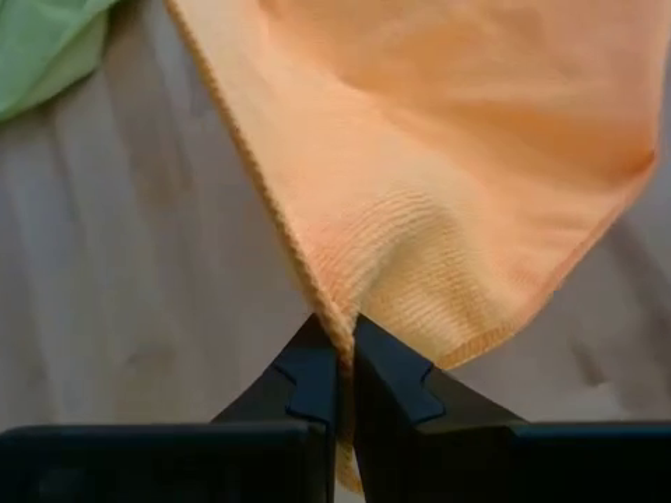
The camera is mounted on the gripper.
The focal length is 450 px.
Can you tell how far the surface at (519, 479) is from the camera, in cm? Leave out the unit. 3.9
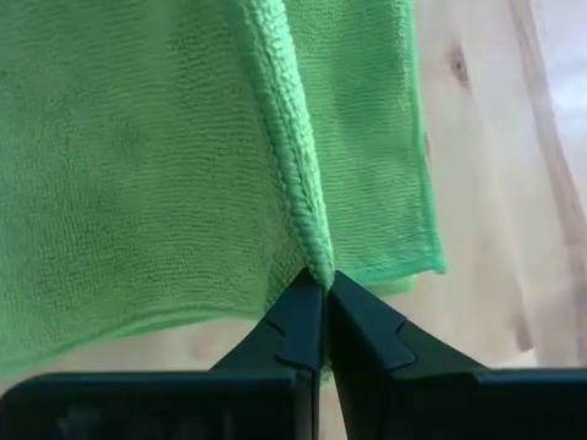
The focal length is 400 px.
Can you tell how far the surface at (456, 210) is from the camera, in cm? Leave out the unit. 19.8
